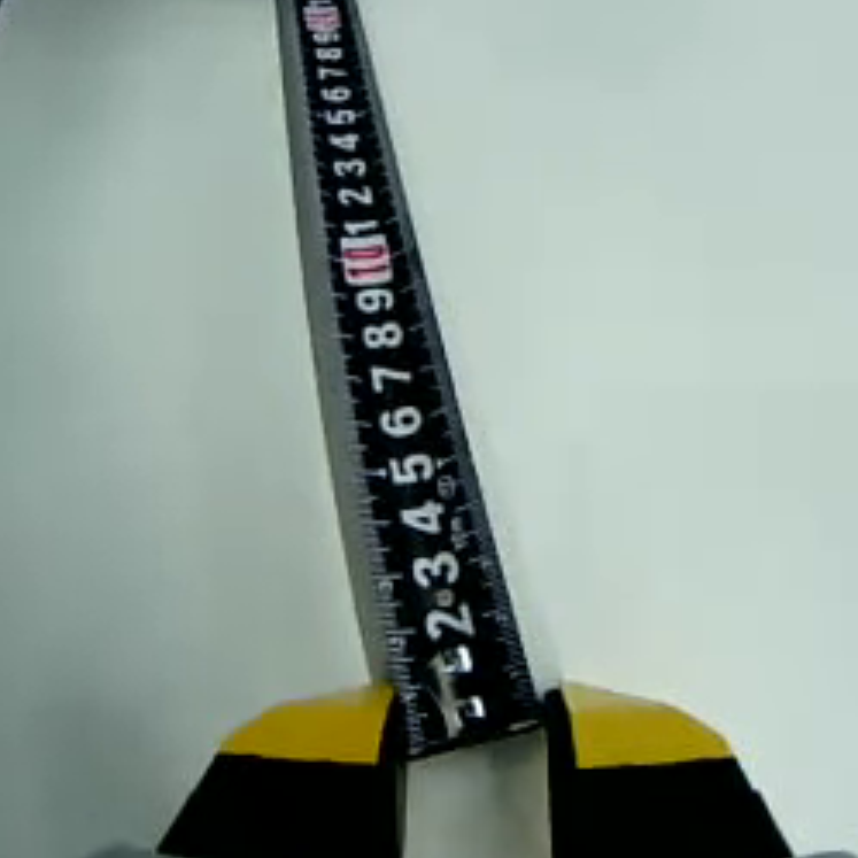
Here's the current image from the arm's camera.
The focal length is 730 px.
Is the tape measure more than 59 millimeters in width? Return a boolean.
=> False
